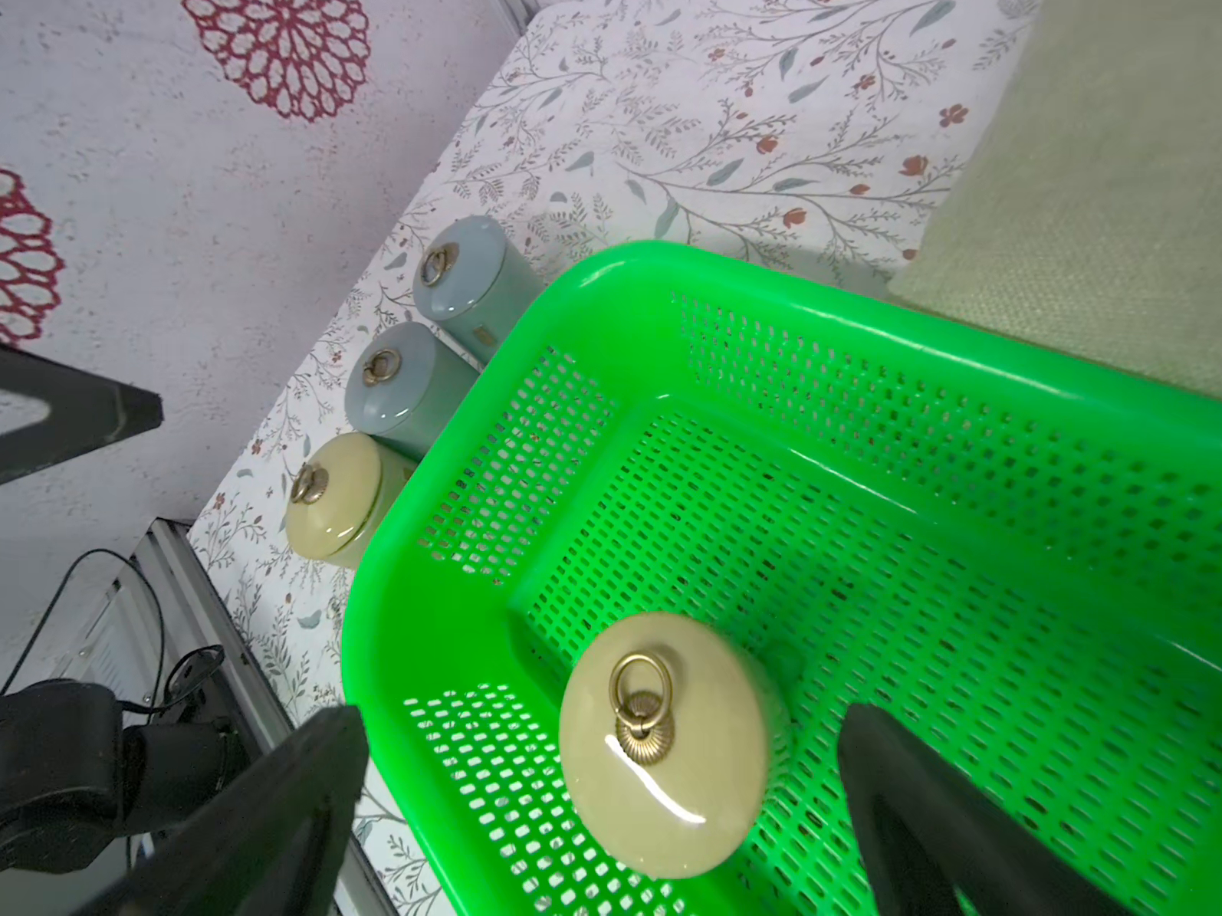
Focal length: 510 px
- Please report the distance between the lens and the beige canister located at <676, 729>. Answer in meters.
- 0.180 meters, roughly.
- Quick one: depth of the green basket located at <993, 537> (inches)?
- It's about 9.4 inches away.
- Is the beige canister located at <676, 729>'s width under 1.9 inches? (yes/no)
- No
